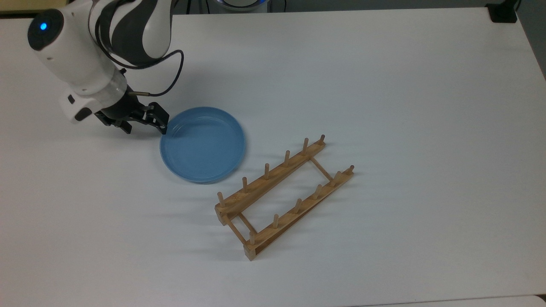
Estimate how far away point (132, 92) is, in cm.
76.3
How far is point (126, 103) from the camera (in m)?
0.746
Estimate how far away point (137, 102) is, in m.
0.779
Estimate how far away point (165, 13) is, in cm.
62.9
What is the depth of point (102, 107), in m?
0.711
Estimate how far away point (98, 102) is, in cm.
69.7
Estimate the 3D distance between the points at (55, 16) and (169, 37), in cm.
17.1
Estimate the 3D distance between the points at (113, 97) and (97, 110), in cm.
4.2
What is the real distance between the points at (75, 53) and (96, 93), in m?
0.093
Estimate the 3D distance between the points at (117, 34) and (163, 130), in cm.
29.8
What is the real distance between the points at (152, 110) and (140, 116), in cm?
3.9
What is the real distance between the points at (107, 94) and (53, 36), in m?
0.143
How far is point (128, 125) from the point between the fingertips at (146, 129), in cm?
4.4
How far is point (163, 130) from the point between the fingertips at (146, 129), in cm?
5.0
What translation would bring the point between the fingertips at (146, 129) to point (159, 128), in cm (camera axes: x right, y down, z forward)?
4.1, 0.0, -3.8
